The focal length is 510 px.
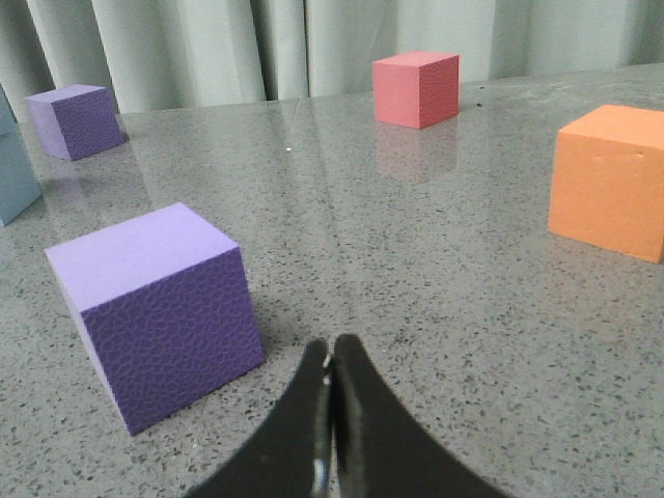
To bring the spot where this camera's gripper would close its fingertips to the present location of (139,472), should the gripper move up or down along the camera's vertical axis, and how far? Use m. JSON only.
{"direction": "down", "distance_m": 0.053}

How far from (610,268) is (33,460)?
27.6 centimetres

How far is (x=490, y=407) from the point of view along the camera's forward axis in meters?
0.196

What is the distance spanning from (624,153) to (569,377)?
0.396ft

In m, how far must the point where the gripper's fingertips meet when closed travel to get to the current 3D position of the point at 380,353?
0.115

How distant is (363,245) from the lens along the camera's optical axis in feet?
1.026

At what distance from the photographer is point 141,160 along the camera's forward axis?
0.501 meters

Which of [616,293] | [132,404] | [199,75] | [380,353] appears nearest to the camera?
[132,404]

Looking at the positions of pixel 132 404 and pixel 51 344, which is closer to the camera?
pixel 132 404

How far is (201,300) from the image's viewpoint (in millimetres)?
198

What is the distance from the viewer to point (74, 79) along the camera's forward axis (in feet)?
2.244

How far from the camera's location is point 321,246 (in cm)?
31.8

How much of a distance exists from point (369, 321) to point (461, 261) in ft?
0.234

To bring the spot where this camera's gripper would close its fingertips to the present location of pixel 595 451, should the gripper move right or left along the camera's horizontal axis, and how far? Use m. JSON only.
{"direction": "right", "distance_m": 0.088}

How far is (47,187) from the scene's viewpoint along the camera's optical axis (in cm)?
45.7

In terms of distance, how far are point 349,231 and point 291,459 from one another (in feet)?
0.865

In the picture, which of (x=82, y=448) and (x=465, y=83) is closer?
(x=82, y=448)

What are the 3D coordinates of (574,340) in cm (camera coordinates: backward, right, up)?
(-22.3, 10.6, -4.5)

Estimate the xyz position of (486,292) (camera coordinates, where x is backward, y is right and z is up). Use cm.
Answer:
(-25.9, 8.0, -2.8)

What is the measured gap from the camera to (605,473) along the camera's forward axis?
0.550 feet

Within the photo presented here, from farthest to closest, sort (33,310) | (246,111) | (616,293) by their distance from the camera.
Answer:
1. (246,111)
2. (33,310)
3. (616,293)

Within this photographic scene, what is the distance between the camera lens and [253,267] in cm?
30.3

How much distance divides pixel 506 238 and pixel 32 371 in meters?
0.260

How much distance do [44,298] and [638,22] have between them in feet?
2.328

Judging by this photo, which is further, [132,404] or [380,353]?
[380,353]

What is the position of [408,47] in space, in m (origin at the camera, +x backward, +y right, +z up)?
(-0.685, 0.106, 0.253)

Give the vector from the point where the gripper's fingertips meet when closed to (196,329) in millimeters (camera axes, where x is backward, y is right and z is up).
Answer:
(-85, -55, -4)
